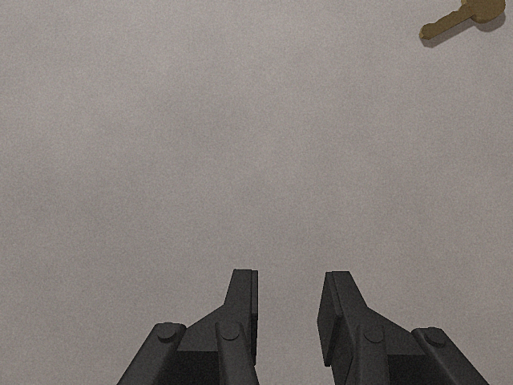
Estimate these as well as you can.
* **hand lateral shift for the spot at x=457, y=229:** right 8 cm
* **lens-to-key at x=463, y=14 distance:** 16 cm
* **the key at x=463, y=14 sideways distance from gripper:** right 9 cm
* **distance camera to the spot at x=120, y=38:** 15 cm
